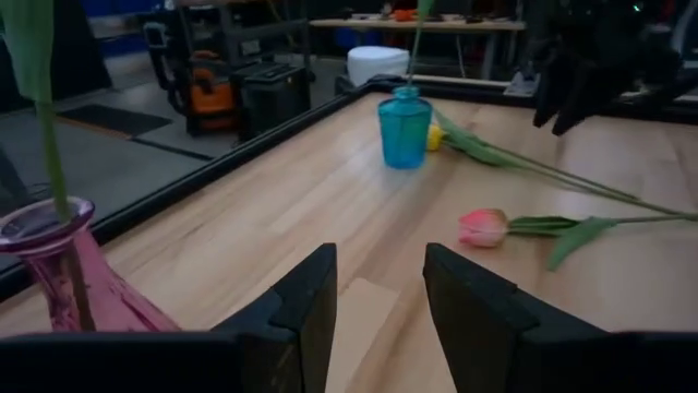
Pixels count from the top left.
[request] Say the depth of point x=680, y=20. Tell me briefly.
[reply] Looks like 2.162 m.
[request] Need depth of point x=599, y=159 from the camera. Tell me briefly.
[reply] Roughly 0.470 m.
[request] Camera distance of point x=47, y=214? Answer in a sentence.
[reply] Point x=47, y=214 sits about 0.139 m away.
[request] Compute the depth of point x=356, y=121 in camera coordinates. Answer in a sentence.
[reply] I'd estimate 0.638 m.
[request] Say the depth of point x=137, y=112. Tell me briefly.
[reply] Approximately 3.493 m.
